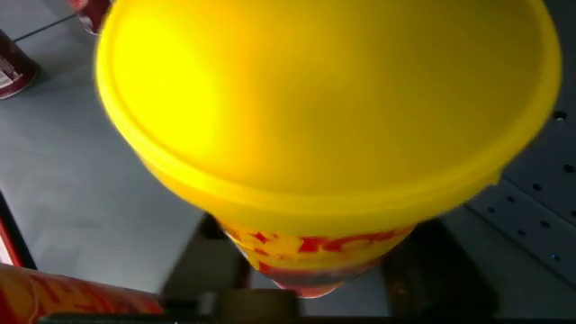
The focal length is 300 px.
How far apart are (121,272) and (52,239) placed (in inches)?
2.69

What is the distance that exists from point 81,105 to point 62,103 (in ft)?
0.072

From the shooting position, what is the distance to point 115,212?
0.819ft

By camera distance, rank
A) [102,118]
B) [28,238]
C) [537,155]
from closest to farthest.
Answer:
[537,155] < [28,238] < [102,118]

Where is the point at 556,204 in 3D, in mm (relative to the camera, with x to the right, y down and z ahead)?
(173, 27, 189)

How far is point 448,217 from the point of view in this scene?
0.244 m

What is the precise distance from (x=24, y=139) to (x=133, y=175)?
0.402 ft

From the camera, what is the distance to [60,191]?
0.260m

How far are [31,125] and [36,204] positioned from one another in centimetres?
9.5

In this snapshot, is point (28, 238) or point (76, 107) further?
point (76, 107)

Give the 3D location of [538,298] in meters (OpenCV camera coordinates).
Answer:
(0.184, 0.099, 0.215)

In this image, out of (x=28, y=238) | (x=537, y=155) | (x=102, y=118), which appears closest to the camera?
(x=537, y=155)

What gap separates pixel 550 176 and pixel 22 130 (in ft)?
1.448

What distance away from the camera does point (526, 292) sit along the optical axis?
0.216 meters

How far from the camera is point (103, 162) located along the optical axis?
27.5 cm

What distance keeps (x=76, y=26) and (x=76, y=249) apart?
300 mm

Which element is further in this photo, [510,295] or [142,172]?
[142,172]

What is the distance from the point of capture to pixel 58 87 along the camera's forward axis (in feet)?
1.059

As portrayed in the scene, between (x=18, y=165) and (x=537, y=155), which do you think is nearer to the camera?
(x=537, y=155)

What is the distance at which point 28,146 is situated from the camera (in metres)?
0.283

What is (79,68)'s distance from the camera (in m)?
0.338

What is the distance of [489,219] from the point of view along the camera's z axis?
0.777 ft

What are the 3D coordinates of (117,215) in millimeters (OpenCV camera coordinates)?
(-143, 45, 248)
